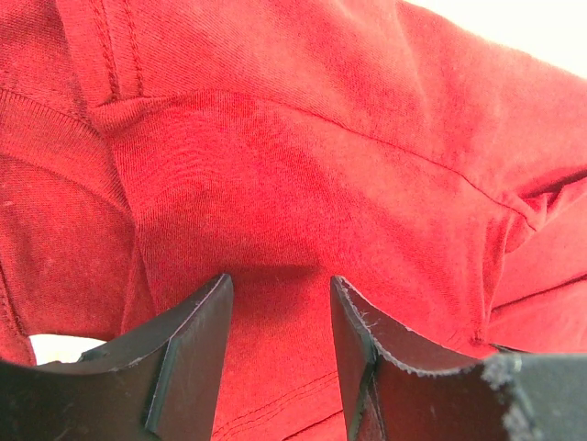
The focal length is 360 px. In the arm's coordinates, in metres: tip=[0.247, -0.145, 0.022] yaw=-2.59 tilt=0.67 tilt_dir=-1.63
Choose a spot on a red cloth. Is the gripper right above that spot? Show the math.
Red cloth: at (286, 144)
Spot straight below the gripper: (275, 277)
Gap right in the image ≈ 0.005 m
Gap up in the image ≈ 0.056 m
Image right, in the arm's axes = (cos(yaw), sin(yaw)) = (cos(-2.59), sin(-2.59)) = (-0.852, -0.524)
Image up, in the arm's axes = (-sin(yaw), cos(yaw)) = (0.524, -0.852)
Move = gap right · image right + gap up · image up = 0.005 · (-0.852, -0.524) + 0.056 · (0.524, -0.852) = (0.025, -0.050) m
New position = tip + move = (0.247, -0.145) + (0.025, -0.050) = (0.272, -0.195) m
Distance to move = √(0.025² + (-0.050)²) = 0.056 m
Lined up (within 0.02 m)? 0.056 ≥ 0.02, so no
